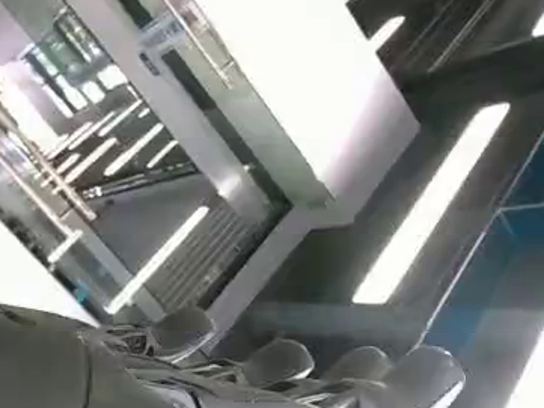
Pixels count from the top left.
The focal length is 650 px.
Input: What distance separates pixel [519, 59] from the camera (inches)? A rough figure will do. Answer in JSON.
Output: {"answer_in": 175}
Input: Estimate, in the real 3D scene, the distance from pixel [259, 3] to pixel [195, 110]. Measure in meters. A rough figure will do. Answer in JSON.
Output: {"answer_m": 0.89}
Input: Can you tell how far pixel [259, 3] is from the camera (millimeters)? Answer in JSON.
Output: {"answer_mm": 3678}
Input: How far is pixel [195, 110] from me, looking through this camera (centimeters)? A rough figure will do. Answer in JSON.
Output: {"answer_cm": 425}
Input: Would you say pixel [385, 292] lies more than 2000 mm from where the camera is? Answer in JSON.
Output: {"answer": true}
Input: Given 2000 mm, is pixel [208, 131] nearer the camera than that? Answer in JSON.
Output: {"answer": false}
